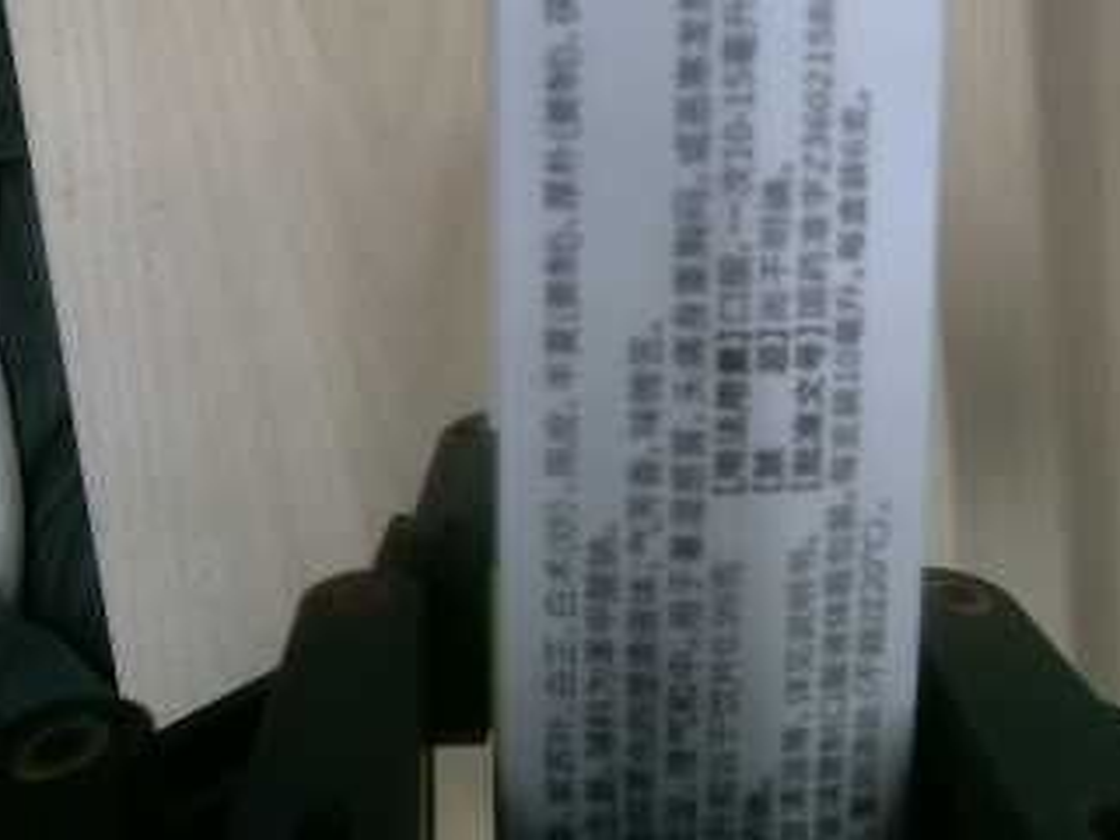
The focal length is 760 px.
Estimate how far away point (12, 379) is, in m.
0.223
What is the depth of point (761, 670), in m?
0.063
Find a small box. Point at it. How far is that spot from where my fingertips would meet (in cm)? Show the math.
Where the fingertips would meet: at (601, 464), depth: about 11.2 cm
Small box: at (719, 404), depth: about 5.9 cm
Forward = object depth - fingertip depth = 5.9 - 11.2 = -5.3 cm
Right of the fingertips: about 0.5 cm
Down from the fingertips: about -0.8 cm
Total distance = sqrt(forward^2 + right^2 + down^2) = sqrt((-5.3)^2 + 0.5^2 + (-0.8)^2) = 5.4 cm
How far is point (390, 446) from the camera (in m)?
0.141
